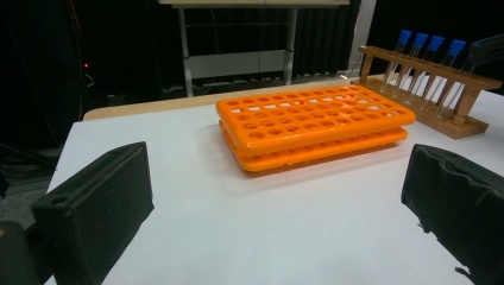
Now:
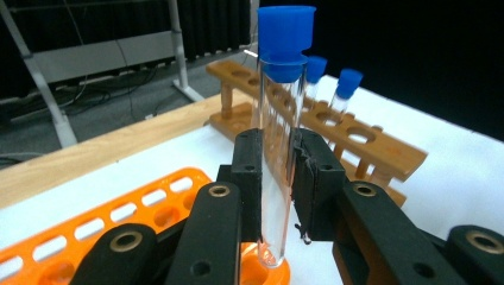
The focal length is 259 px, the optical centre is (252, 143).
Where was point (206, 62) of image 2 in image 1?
[304, 81]
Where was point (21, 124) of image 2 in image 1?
hidden
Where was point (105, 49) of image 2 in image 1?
[234, 58]
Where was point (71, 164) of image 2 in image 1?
hidden
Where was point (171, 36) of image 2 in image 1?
[284, 54]
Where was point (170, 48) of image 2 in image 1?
[281, 63]
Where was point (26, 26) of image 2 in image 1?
[186, 38]
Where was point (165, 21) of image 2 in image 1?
[280, 42]
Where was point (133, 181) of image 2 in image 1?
hidden
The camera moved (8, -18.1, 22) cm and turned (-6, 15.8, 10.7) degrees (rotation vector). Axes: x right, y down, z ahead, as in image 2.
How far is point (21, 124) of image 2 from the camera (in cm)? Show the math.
Match in image 1: hidden, so can't triangulate
Estimated depth ~ 144.1 cm
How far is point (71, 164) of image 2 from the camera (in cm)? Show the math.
Match in image 1: hidden, so can't triangulate
Estimated depth ~ 31.8 cm
